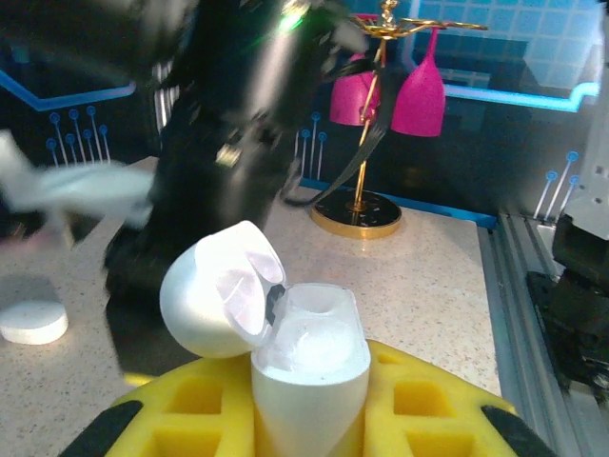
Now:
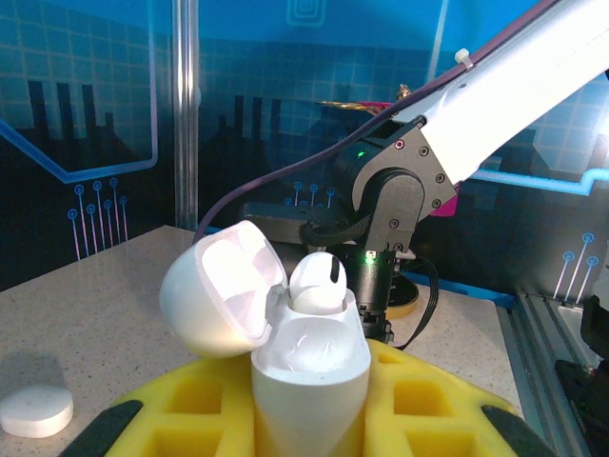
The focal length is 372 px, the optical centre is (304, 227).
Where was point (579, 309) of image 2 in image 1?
[556, 228]
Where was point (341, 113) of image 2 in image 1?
hidden
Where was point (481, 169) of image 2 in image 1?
[469, 88]
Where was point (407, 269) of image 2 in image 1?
[391, 194]
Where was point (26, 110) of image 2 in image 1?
out of view
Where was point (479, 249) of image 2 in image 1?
[464, 172]
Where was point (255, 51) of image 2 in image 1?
out of view
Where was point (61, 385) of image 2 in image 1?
[54, 300]
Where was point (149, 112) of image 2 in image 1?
hidden
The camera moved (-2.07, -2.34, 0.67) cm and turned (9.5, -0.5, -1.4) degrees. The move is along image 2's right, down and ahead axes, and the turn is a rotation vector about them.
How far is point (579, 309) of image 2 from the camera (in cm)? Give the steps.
In image 1: (556, 228)
Lens distortion: small
With the camera's turn undone = (556, 228) rotated by (-9.5, 0.5, 1.4) degrees = (564, 297)
Parallax in x = 564 − 579 = -15 px
Pixels from centre = 564 − 304 = 260 px
Depth = (focal length × move right − pixels from centre × move ahead) / parallax = (372 × (-2.07) − 260 × 0.67) / (-15) = (-770.04 − 174.2) / (-15) = -944.24 / (-15) = 62.9 cm
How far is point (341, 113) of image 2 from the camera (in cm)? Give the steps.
In image 1: hidden, so can't triangulate
Depth ≈ 71.6 cm
